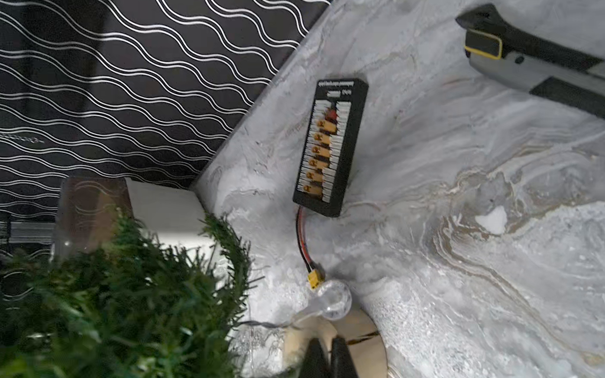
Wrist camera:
Compare the depth of the black connector board @ [330, 148] and the utility knife @ [582, 70]; which is closer to the camera?

The utility knife.

How far does the camera sit from the point at [133, 248]? In mm, please.

Approx. 189mm.

depth from camera for the point at [432, 213]
In mm, please.

Approx. 242mm.

How far does the camera sit from the point at [28, 35]? In mm, please.

Approx. 412mm.

Tell me the distance between the utility knife @ [582, 70] and the black connector board @ [330, 148]. In mm, please.

Approx. 218mm.

How far is the point at [165, 121] from where the picture was taken? In mm, please.

Approx. 575mm.

What's the z-distance of the point at [438, 344] from the camera? In mm, please.

Approx. 225mm.

Depth reading at the point at [523, 183]? In mm, please.

Approx. 191mm.

